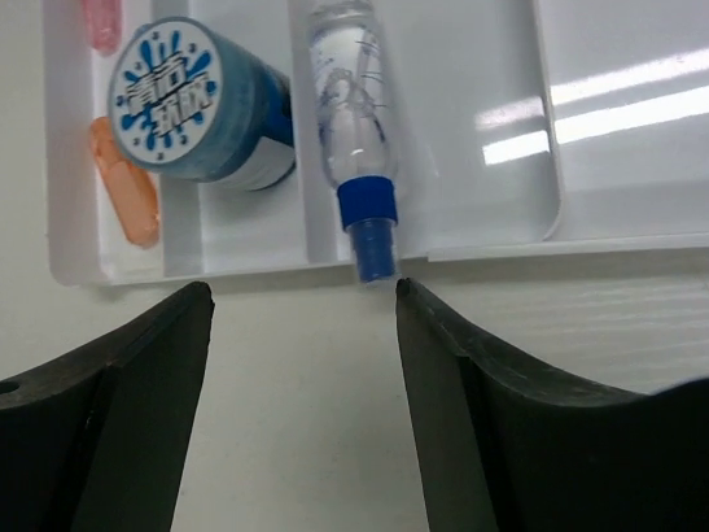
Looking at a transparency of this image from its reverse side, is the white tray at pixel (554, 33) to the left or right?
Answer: Left.
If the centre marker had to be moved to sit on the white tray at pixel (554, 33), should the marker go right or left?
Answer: Right.
